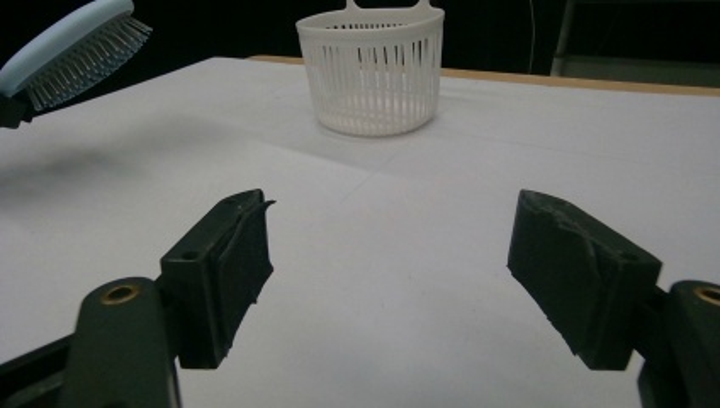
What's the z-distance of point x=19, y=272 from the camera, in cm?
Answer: 23.4
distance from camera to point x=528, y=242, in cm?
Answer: 9.3
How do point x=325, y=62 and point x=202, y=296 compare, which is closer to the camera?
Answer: point x=202, y=296
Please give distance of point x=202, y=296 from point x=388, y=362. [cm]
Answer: 11.3
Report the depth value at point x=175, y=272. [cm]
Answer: 6.6
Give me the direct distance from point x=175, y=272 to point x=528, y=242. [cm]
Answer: 8.1
